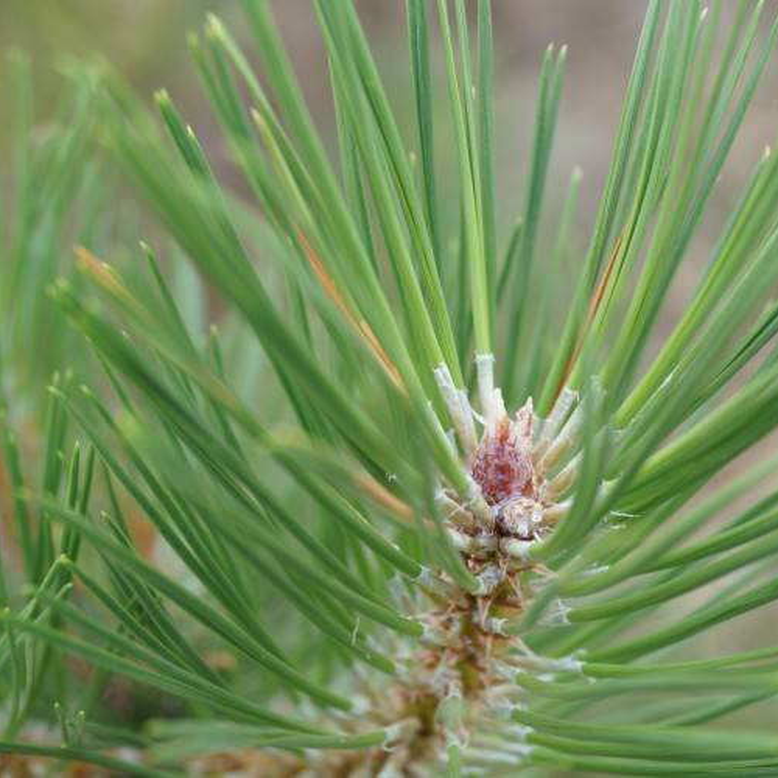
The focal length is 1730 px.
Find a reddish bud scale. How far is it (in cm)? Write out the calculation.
Position in the image: (506, 461)
Edges: (498, 504), (517, 413)
Size in pixels = √((517 − 498)² + (504 − 413)²) = 93 px
True size ≈ 1.2 cm
Distance = focal length × true size / size in pixels = 1730 × 1.2 / 93 = 22.3 cm
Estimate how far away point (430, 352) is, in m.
0.22
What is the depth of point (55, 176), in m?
0.29
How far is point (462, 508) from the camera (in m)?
0.22
